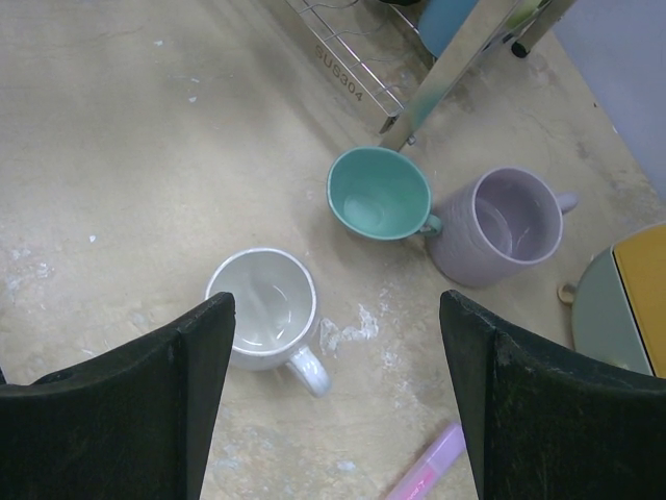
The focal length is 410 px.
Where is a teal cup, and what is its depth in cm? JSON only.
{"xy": [378, 192], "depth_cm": 40.4}
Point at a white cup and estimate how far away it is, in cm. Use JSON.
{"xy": [272, 286], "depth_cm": 35.6}
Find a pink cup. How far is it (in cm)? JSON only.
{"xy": [503, 223], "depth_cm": 42.9}
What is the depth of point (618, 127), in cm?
52.0
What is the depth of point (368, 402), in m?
0.371
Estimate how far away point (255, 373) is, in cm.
35.7
